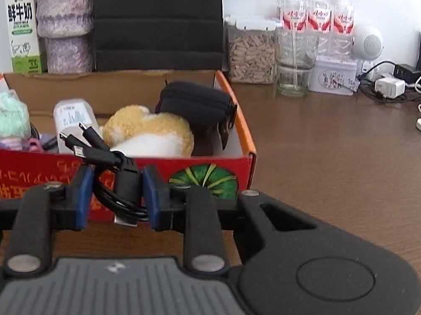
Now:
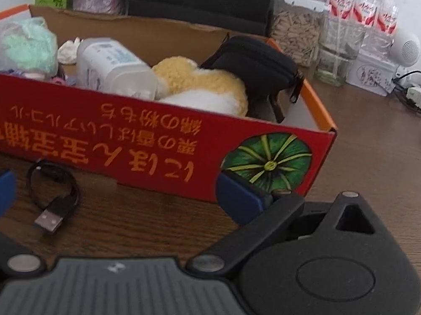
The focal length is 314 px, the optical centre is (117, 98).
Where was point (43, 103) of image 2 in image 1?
[15, 165]
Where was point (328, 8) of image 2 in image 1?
[281, 24]
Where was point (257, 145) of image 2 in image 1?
[184, 177]
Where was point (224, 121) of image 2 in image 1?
[151, 162]
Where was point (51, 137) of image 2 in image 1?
[26, 190]
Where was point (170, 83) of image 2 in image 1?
[123, 131]
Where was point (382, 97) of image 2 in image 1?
[348, 97]
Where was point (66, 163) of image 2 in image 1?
hidden
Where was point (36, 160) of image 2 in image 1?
hidden
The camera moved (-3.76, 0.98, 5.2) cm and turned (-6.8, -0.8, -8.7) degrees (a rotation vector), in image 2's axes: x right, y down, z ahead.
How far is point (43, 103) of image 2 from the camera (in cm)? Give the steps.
Same point in image 1: (15, 165)
Lens distortion: too large to triangulate
Depth: about 19.3 cm
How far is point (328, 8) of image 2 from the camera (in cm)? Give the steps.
Same point in image 1: (281, 24)
Lens distortion: too large to triangulate
Depth: about 45.1 cm
